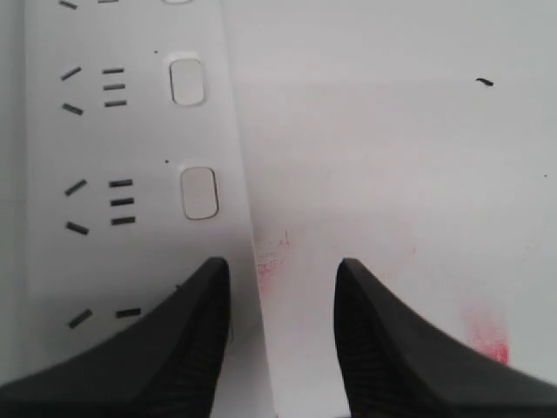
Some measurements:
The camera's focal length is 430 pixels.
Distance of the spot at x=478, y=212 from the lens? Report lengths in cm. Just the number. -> 19.2
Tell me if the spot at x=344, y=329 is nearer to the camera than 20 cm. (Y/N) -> Y
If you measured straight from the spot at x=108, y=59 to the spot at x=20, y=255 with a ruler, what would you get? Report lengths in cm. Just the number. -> 7.9
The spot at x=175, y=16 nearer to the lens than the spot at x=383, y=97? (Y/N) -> Y
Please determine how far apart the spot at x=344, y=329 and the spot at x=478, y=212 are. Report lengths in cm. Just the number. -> 10.9
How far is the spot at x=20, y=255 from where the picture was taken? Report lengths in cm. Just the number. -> 16.0
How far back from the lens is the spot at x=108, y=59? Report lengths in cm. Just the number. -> 16.0
